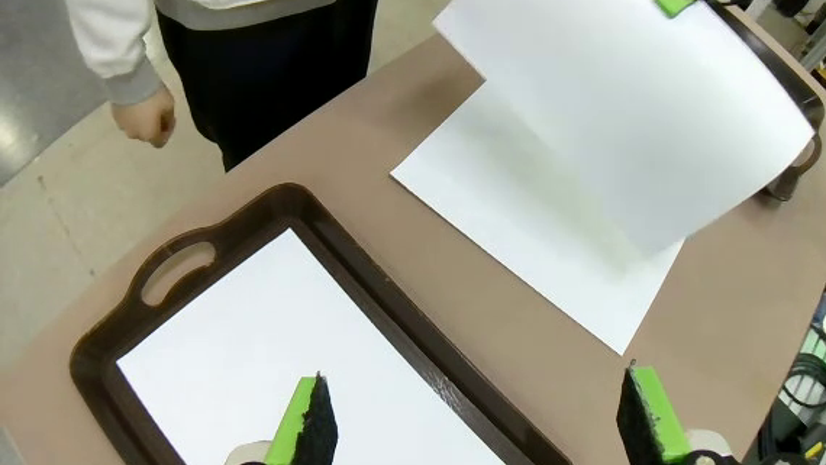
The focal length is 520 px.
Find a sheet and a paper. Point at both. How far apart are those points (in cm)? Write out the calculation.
Sheet: at (481, 171), depth ≈ 55.1 cm
Paper: at (661, 113), depth ≈ 41.0 cm
Difference in the image plane ≈ 15.0 cm
Depth difference = 55.1 - 41.0 = 14.1 cm
Straight-line distance = √(difference in the image plane² + depth difference²) = √(15.0² + 14.1²) = 20.6 cm
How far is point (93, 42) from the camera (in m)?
0.41
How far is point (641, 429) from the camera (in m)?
0.12
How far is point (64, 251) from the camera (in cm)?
124.9
